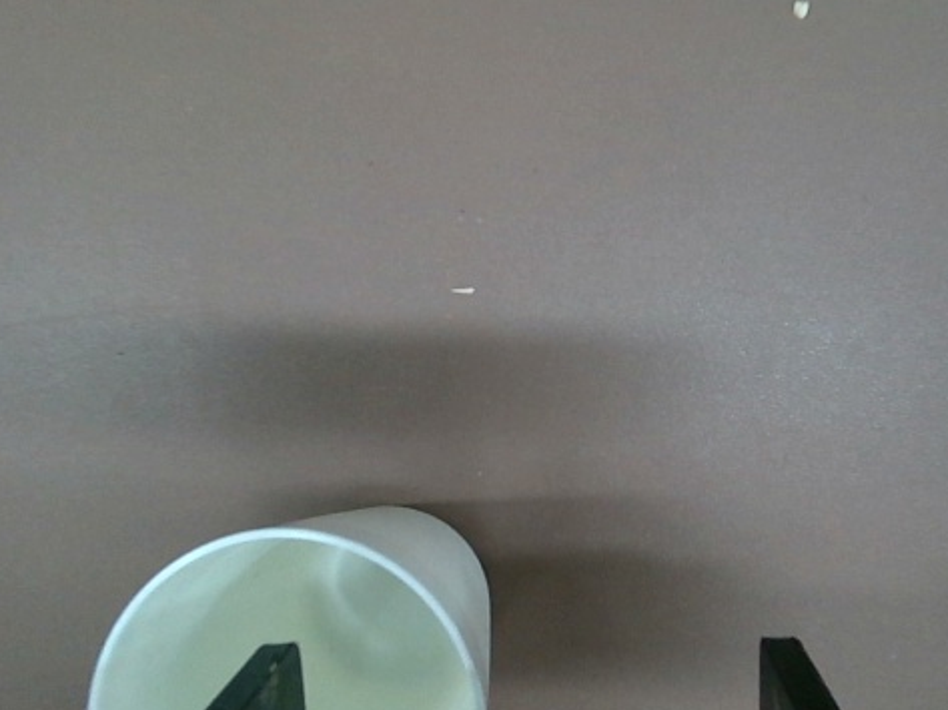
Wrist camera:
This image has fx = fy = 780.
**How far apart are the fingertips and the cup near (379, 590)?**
roughly 7.7 centimetres

